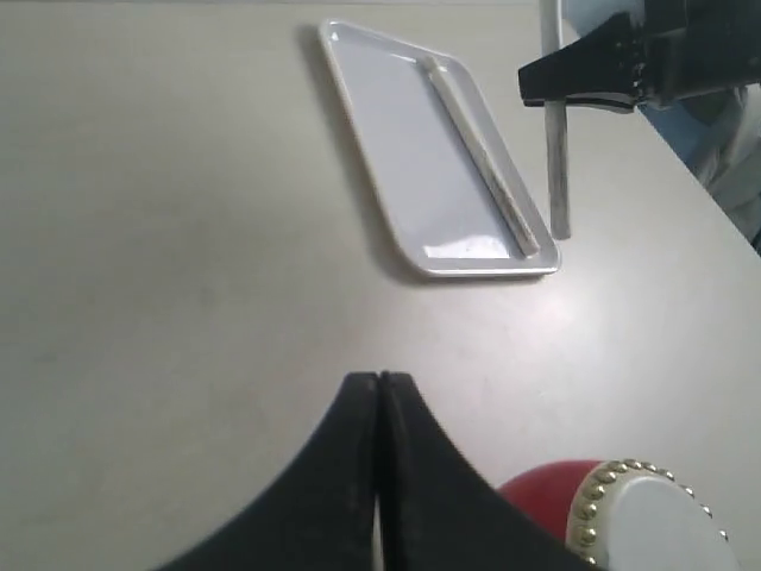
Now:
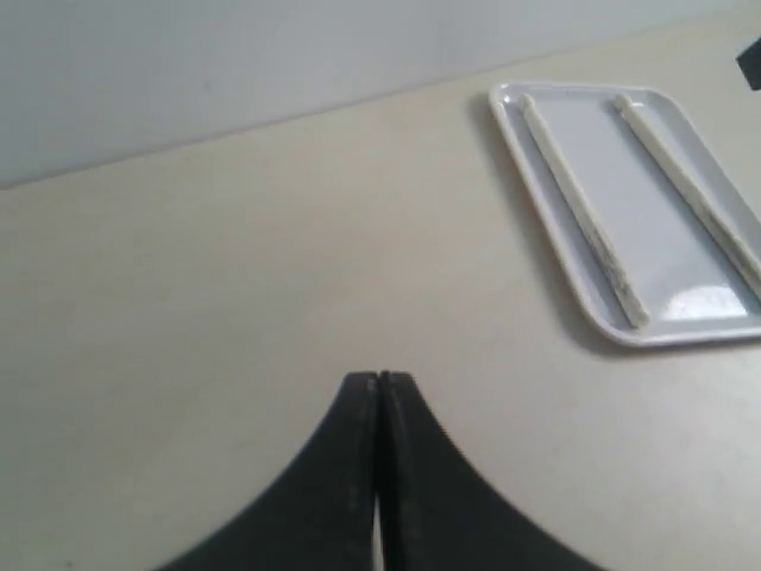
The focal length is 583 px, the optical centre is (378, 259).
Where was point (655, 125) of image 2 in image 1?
[454, 90]
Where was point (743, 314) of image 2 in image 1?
[507, 257]
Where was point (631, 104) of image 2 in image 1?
[438, 67]
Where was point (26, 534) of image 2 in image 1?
out of view
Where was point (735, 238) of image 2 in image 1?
[507, 196]
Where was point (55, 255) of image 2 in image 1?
out of view
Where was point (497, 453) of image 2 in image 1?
[318, 363]
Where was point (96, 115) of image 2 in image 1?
out of view
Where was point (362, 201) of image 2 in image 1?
[187, 108]
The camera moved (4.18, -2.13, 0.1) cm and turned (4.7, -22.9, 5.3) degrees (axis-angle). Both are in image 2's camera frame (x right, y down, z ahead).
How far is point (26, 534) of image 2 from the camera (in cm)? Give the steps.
Same point in image 1: out of view, so can't triangulate
Depth ~ 26.4 cm
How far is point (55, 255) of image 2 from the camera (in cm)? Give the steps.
Same point in image 1: out of view, so can't triangulate
Depth ~ 35.3 cm
